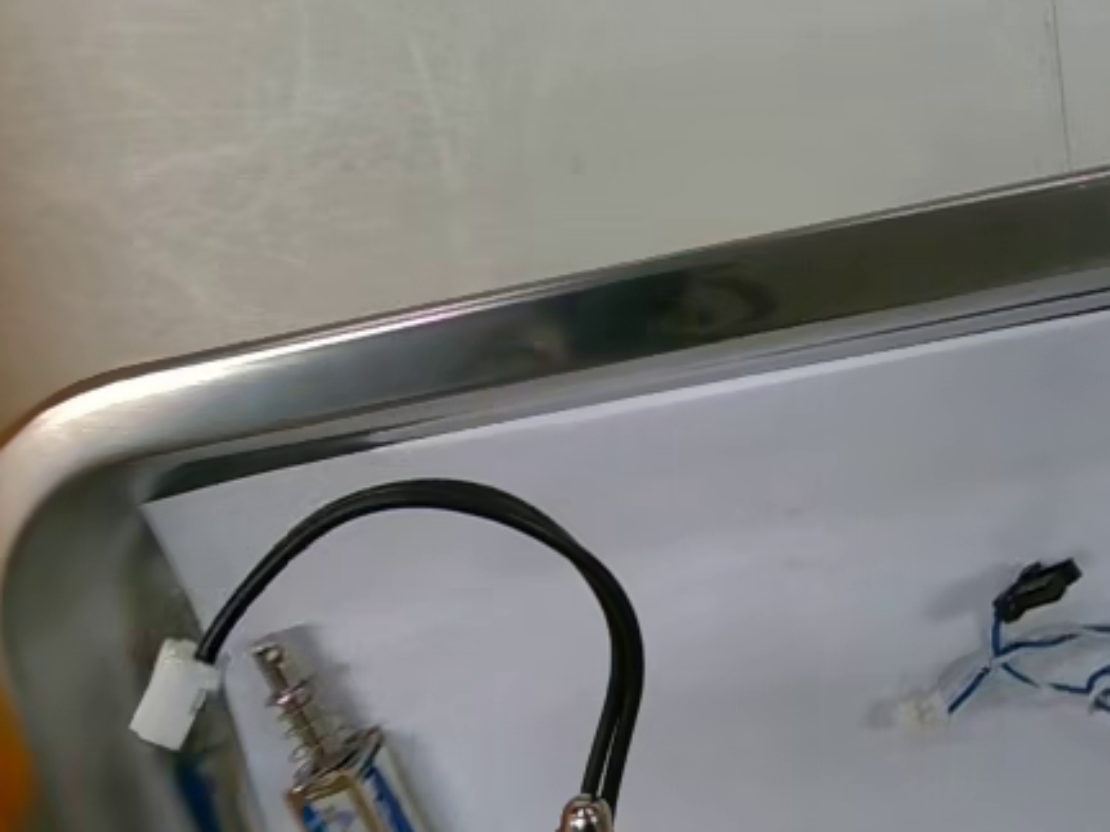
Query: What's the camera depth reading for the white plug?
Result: 15.9 centimeters.
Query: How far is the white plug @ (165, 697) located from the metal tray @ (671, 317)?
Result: 9.9 centimeters.
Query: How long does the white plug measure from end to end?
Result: 1.6 centimeters.
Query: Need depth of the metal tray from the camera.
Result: 13.3 centimeters.
